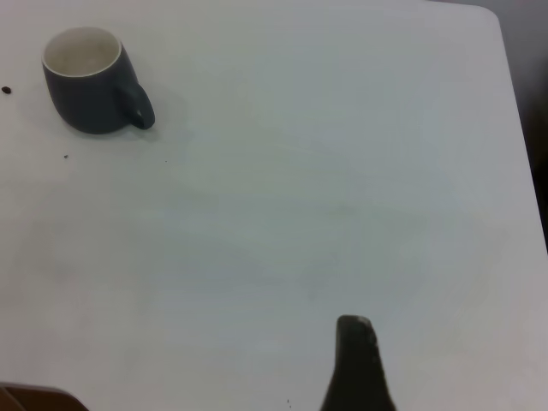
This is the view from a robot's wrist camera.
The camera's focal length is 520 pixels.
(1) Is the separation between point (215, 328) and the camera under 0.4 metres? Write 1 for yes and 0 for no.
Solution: 0
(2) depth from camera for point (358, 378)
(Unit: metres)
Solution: 0.096 metres
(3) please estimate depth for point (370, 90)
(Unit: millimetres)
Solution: 649 millimetres
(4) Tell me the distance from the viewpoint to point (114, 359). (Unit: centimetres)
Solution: 46.8 centimetres
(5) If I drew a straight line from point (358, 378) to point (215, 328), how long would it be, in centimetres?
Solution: 40.2 centimetres
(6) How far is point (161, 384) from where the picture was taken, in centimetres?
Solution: 45.8 centimetres
